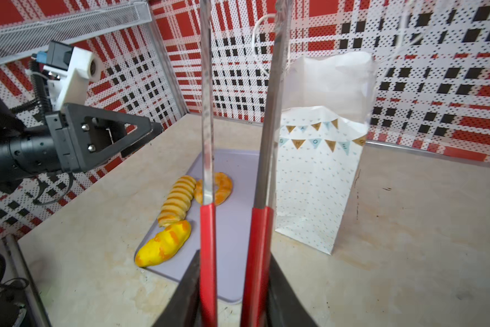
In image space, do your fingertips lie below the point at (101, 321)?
No.

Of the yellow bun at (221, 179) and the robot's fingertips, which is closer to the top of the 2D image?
The yellow bun at (221, 179) is closer to the top edge than the robot's fingertips.

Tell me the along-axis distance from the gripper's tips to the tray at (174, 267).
The axial distance from the jaws to the tray at (174, 267) is 186 mm.

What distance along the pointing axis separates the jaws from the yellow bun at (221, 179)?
Looking down the gripper's axis, the fingertips are behind the yellow bun at (221, 179) by 363 mm.

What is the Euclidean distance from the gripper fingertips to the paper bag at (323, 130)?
Straight-line range from the fingertips to the paper bag at (323, 130): 176 mm.

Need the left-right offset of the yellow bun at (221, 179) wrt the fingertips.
The lateral offset of the yellow bun at (221, 179) from the gripper fingertips is 22 mm left.

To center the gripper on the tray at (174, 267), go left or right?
To grasp the tray at (174, 267), the jaws have to slide left.

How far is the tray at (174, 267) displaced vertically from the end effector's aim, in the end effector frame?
Viewed through the wrist-mounted camera, the tray at (174, 267) is displaced vertically from the gripper's boresight by 276 mm down.

